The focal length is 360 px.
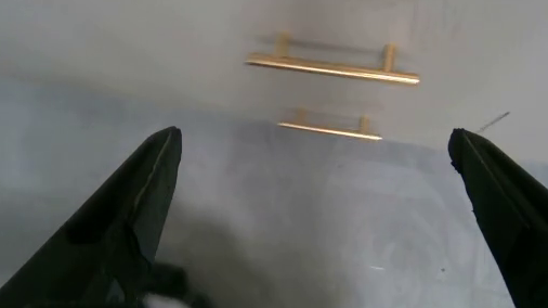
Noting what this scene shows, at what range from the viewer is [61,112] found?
0.816 m

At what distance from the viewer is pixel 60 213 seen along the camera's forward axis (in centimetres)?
78.0

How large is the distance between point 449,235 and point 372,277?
16.1 centimetres

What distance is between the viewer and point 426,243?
635mm

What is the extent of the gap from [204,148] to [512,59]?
1.877 feet

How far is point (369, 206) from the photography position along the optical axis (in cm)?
66.1

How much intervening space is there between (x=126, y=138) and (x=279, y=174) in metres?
0.342

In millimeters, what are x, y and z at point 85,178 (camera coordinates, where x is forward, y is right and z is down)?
(777, -404, 52)

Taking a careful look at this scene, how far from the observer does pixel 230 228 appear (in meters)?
0.700

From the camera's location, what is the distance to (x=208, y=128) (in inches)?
28.88

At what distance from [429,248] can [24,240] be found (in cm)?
83.4

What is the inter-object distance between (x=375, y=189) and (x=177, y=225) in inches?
15.70

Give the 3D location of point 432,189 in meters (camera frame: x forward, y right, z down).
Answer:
(0.649, 0.298, 0.066)

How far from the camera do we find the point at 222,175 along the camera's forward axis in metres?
0.715

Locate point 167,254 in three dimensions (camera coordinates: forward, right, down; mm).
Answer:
(724, -213, 201)

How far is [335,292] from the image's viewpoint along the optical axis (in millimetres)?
653

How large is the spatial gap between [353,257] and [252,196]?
0.222m

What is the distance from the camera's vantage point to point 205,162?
0.725 meters
